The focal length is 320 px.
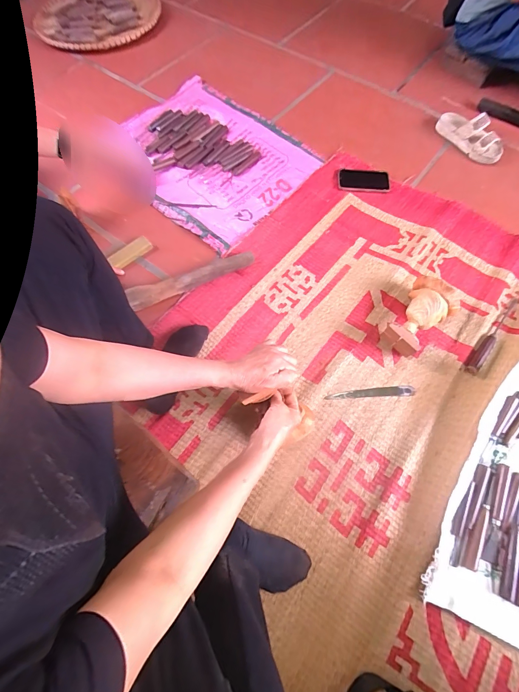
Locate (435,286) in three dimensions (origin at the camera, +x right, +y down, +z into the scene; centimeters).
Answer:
(38.7, -13.2, 69.4)

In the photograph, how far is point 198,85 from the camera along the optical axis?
1.000 meters

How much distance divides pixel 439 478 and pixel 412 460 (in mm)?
59

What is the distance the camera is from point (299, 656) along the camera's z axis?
1.801ft

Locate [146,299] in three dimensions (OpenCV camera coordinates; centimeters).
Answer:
(-26.3, -11.1, 76.2)

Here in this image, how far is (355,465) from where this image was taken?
655 mm

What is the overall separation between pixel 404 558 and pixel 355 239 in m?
0.712

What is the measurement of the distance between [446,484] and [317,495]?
0.249 m

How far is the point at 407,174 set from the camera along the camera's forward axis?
37.91 inches

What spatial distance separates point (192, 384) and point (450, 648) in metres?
0.605

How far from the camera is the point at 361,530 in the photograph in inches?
23.81

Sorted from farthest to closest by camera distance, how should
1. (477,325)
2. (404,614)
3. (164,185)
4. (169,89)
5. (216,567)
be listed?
(169,89) → (164,185) → (477,325) → (404,614) → (216,567)

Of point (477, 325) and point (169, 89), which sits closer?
point (477, 325)

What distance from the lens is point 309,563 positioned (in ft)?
1.919

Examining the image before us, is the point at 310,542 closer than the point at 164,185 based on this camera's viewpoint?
Yes

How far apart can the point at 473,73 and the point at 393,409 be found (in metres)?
1.141

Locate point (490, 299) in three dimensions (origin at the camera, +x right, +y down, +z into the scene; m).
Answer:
(0.561, -0.113, 0.760)

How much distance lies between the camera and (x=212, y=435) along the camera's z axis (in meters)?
0.685

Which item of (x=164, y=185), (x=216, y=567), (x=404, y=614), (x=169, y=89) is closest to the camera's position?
(x=216, y=567)

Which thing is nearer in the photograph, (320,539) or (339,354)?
(320,539)

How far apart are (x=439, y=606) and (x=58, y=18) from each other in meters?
1.963

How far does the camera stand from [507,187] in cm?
85.6

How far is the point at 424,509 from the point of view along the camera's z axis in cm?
61.5
